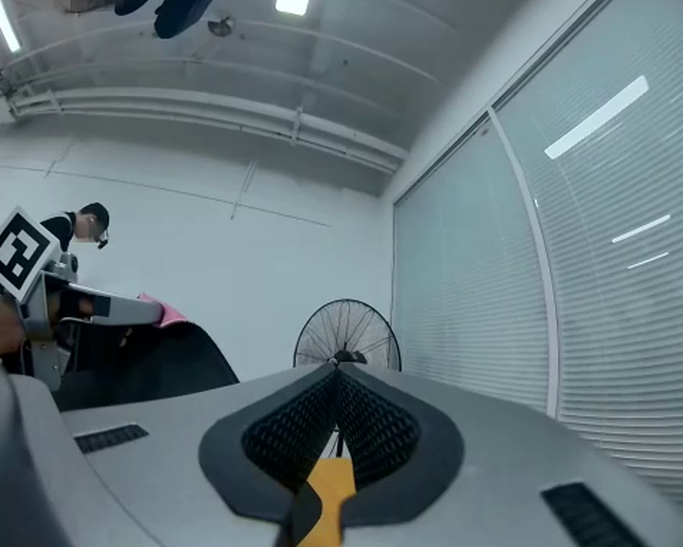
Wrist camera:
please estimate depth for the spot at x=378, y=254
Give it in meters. roughly 1.918 meters
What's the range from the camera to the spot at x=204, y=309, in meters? roughly 1.407 meters
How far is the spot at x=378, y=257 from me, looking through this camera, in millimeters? roughly 1908 millimeters
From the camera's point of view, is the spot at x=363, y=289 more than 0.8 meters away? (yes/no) yes
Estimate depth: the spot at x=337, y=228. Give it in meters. roughly 1.887 meters
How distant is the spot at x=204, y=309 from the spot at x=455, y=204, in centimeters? roughly 176.3 centimeters
